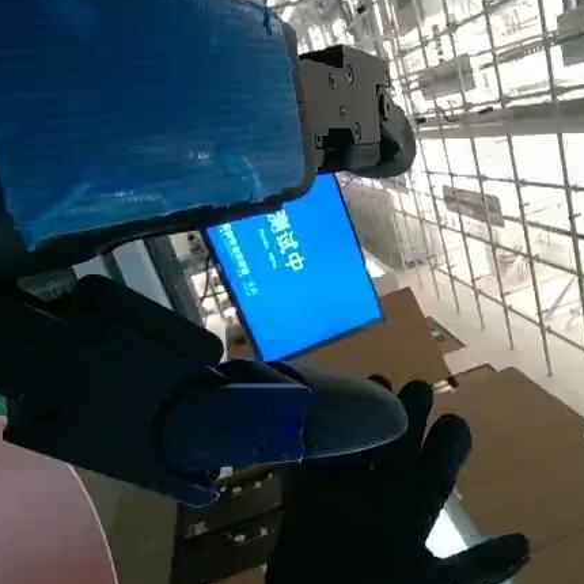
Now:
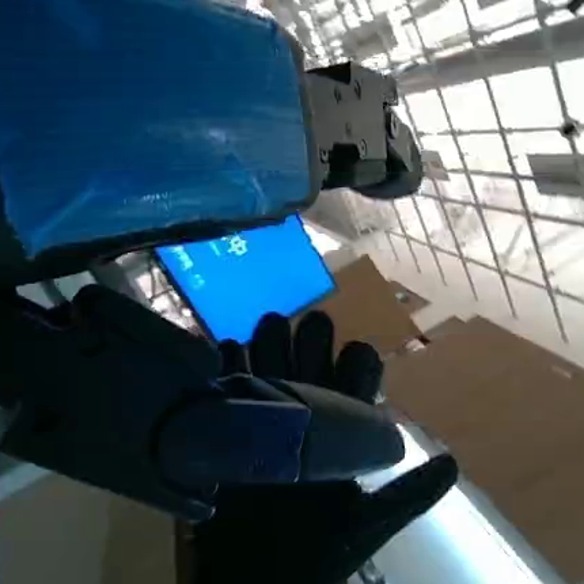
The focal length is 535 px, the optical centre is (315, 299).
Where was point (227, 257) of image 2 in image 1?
[284, 270]
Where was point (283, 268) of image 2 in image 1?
[335, 290]
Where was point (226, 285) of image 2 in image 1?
[278, 297]
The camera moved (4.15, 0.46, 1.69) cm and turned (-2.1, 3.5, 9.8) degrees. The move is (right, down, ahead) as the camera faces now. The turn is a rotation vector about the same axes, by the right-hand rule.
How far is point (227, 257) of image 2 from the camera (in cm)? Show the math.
In image 1: (284, 270)
Lens distortion: small
Corrected for the turn = (284, 270) rotated by (2.1, -3.5, -9.8) degrees = (245, 259)
Parallax in x = 245 - 227 = 18 px
Pixels from centre = 245 - 315 = -70 px
Depth = (focal length × move right - pixels from centre × move ahead) / parallax = (535 × 4.15 - (-70) × 1.69) / 18 = (2220.25 - (-118.3)) / 18 = 2338.55 / 18 = 129.9 cm
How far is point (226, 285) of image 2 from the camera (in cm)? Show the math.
In image 1: (278, 297)
Lens distortion: small
Corrected for the turn = (278, 297) rotated by (2.1, -3.5, -9.8) degrees = (244, 287)
Parallax in x = 244 - 226 = 18 px
Pixels from centre = 244 - 315 = -71 px
Depth = (focal length × move right - pixels from centre × move ahead) / parallax = (535 × 4.15 - (-71) × 1.69) / 18 = (2220.25 - (-119.99)) / 18 = 2340.24 / 18 = 130.0 cm
